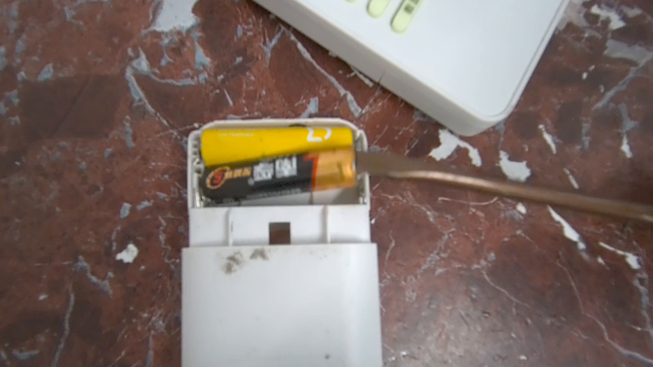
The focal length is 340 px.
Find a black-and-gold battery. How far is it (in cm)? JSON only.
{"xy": [309, 172], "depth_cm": 9.4}
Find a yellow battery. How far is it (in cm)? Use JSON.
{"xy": [229, 145], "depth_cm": 9.6}
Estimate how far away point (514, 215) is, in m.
0.110
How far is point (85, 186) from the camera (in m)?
0.105
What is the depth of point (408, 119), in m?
0.111
